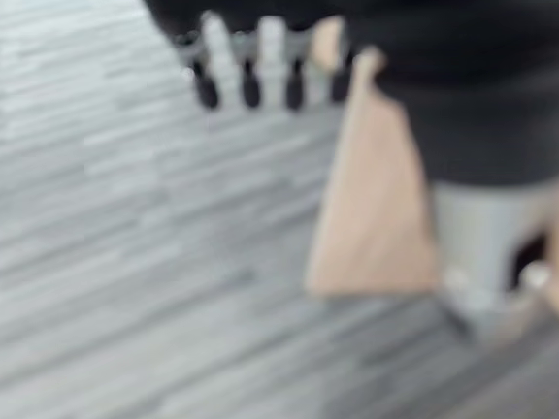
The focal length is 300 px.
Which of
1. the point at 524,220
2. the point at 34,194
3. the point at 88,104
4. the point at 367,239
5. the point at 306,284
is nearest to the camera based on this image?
the point at 524,220

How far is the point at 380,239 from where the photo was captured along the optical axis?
0.981 ft

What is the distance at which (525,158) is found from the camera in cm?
9.0

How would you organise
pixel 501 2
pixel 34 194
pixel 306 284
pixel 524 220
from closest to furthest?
pixel 501 2
pixel 524 220
pixel 306 284
pixel 34 194

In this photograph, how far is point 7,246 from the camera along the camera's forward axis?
0.532 metres

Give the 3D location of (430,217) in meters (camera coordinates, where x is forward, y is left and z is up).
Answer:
(0.112, -0.055, -0.003)

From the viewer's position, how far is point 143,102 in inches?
29.28

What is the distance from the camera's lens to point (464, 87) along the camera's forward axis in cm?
7.3

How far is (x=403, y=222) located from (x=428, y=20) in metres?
0.232

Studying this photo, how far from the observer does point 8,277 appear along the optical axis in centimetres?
49.7

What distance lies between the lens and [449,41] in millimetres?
65

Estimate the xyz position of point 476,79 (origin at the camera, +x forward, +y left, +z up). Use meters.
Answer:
(0.071, -0.045, 0.029)

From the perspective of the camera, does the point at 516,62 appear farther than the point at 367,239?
No

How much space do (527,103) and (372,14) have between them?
0.043 m

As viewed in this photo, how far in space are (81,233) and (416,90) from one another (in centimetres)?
60.5

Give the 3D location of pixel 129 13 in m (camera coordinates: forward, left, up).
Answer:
(1.023, 0.488, 0.639)

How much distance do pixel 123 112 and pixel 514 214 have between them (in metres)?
0.804

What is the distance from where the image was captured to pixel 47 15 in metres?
1.067

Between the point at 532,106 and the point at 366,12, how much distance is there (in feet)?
0.153

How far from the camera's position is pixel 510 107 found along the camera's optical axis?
0.074 metres

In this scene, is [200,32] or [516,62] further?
[200,32]

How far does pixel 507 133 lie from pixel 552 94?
2.1 centimetres
